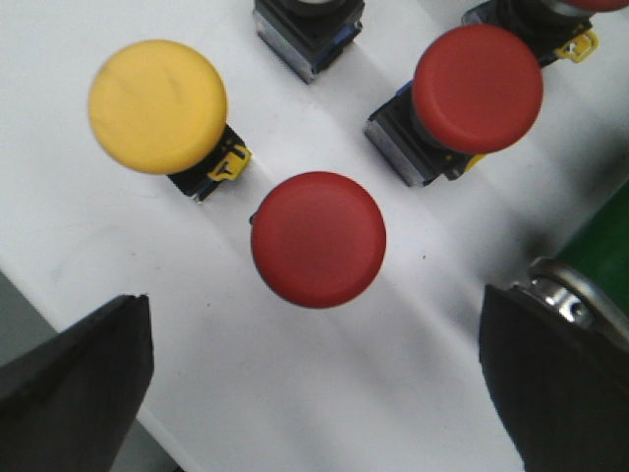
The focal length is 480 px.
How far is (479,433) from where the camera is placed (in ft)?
0.675

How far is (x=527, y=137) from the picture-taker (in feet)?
0.709

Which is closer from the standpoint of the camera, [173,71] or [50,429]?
[50,429]

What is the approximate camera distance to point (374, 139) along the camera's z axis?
204 mm

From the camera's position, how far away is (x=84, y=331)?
0.079 metres

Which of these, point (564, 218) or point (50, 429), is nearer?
point (50, 429)

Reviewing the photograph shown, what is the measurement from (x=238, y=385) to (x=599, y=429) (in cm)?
15.4

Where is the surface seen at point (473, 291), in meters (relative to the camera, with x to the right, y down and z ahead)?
(0.068, 0.034, 0.210)

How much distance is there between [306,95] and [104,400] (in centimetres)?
15.8

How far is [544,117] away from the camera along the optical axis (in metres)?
0.217

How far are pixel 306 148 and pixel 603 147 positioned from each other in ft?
0.438

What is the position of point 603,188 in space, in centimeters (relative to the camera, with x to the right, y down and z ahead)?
(12.8, -1.1, 21.6)

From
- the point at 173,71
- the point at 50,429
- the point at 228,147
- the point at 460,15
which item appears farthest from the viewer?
the point at 460,15

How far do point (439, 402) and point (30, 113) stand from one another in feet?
0.690

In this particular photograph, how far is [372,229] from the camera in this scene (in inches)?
5.34

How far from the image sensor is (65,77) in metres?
0.205

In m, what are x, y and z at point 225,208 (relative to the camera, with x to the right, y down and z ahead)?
(-0.038, -0.002, 0.205)

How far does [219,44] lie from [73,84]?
6.4 cm

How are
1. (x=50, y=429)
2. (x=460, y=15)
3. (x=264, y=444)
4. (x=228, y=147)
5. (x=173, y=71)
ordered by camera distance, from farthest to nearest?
(x=460, y=15), (x=264, y=444), (x=228, y=147), (x=173, y=71), (x=50, y=429)

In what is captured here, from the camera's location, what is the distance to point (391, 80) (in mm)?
214

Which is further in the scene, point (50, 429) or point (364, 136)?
point (364, 136)

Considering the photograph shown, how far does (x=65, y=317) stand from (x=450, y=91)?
170 mm

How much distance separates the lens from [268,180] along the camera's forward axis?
8.17 inches
